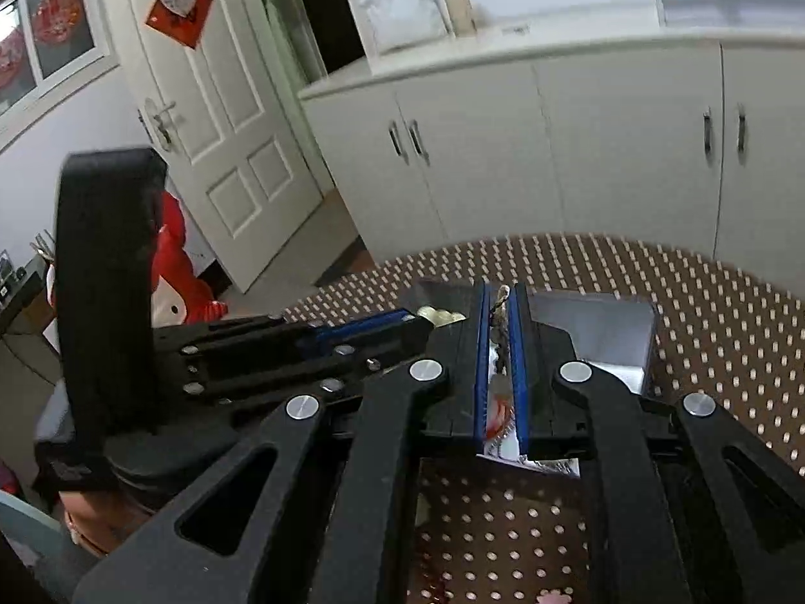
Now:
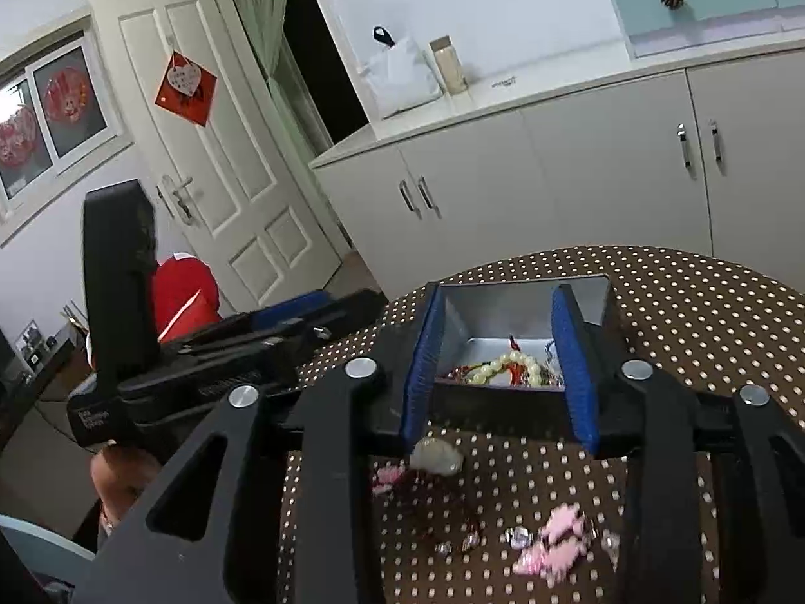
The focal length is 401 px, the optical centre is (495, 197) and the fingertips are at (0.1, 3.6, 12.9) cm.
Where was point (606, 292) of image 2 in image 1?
[653, 320]
